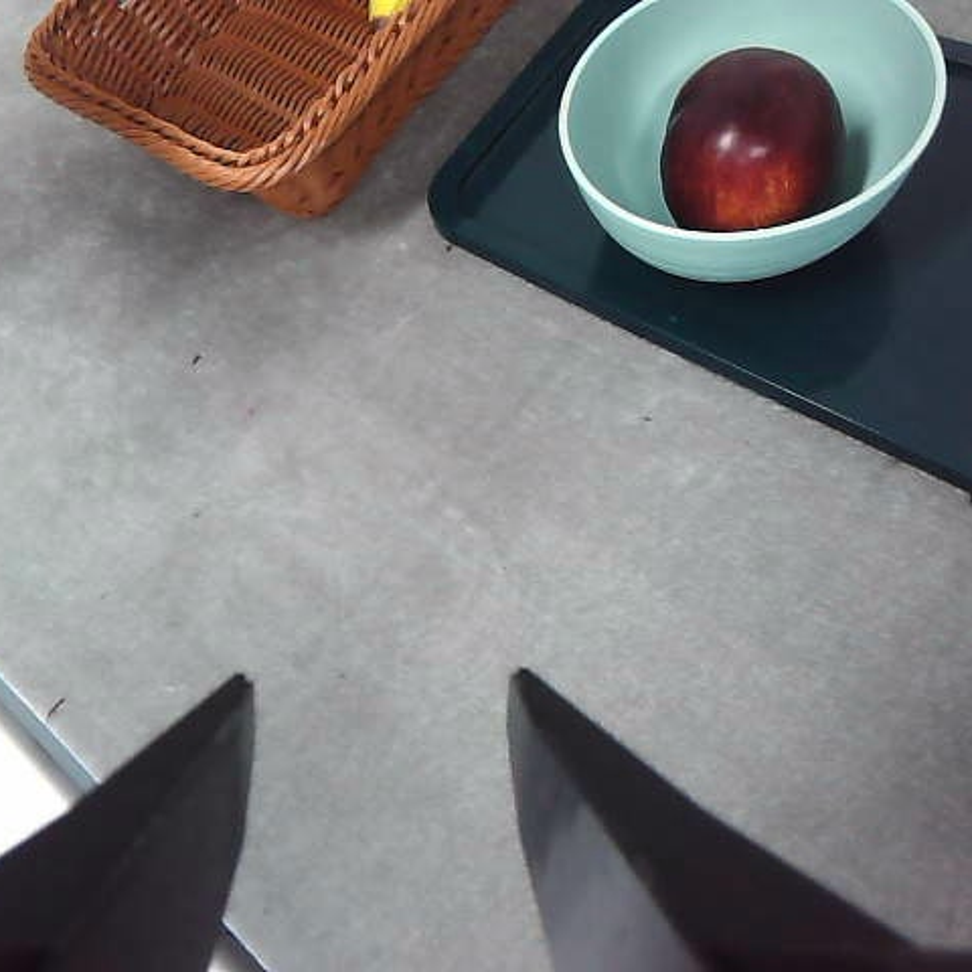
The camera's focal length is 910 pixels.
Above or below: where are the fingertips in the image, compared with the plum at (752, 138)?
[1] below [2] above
1
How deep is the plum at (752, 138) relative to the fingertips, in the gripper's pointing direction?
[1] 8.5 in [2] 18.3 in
1
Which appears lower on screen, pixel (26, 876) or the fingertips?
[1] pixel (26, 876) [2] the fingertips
1
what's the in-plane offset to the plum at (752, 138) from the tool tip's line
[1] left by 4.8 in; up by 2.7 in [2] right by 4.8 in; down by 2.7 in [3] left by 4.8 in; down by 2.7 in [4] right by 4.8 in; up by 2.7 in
4
